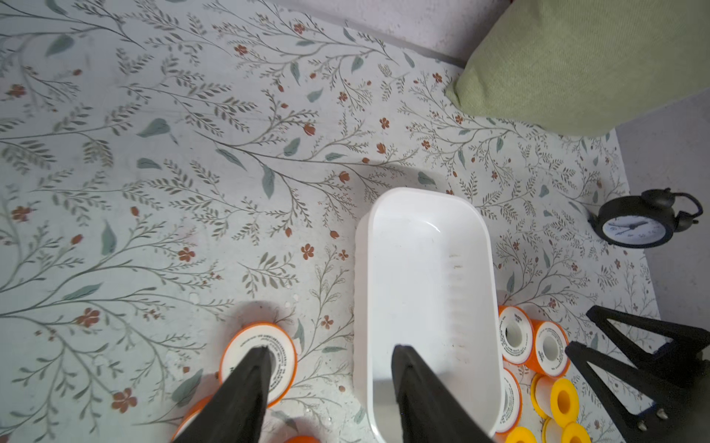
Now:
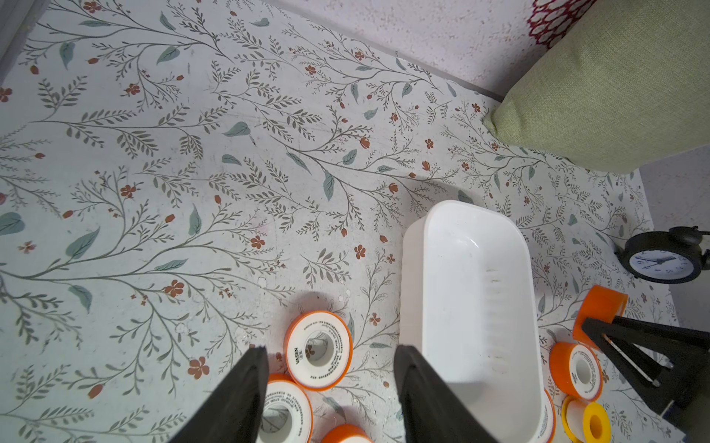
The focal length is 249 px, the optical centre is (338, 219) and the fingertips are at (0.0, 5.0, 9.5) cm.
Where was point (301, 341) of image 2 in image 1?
[237, 360]
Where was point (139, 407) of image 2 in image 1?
out of view
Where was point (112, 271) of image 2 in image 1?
[9, 307]
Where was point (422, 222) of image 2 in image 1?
[369, 214]
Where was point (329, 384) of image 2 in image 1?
[274, 398]
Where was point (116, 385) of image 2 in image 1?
[25, 433]
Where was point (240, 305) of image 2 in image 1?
[169, 326]
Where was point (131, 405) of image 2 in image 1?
out of view
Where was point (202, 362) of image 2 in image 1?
[127, 394]
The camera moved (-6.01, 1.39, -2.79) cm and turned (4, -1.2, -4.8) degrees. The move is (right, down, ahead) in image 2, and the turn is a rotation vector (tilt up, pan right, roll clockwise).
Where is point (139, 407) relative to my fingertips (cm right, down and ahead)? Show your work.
In image 1: out of view, so can't triangulate
Depth ~ 21.7 cm
Right of the camera ~ -17.3 cm
Down from the camera ~ 15.5 cm
From the fingertips = (right, down, depth) - fingertips = (-17.3, 15.5, 21.7) - (0.0, 5.0, 9.5) = (-17.3, 10.5, 12.2) cm
Between the fingers? no
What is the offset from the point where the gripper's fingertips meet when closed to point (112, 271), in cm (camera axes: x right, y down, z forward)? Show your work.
In image 1: (9, 307)
Lens distortion: small
With the camera's turn undone = (9, 307) rotated by (-4, 1.2, 4.8) degrees = (9, 296)
Parallax in x = 9 - 112 = -103 px
Pixels from centre = 9 - 338 = -329 px
Depth = (focal length * move right - pixels from centre * move ahead) / parallax = (249 * (-6.01) - (-329) * (-2.79)) / (-103) = (-1496.49 - 917.91) / (-103) = -2414.4 / (-103) = 23.4 cm
Right of the camera ~ -21.2 cm
Down from the camera ~ 4.6 cm
From the fingertips = (right, down, depth) - fingertips = (-21.2, 4.6, 23.4) - (0.0, 5.0, 9.5) = (-21.2, -0.4, 13.9) cm
Between the fingers? no
